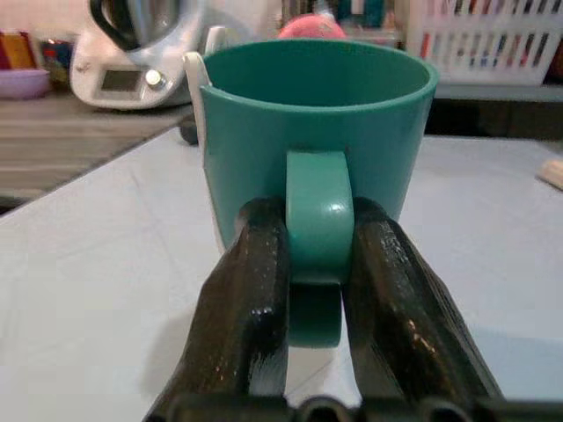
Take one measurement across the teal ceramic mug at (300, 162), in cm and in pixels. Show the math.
Actual span ≈ 6.7 cm
Edges: (204, 162), (413, 162)
Apparent span = 413 - 204 = 209 px
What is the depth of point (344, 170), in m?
0.084
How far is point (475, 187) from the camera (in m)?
0.434
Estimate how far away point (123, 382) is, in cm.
18.7
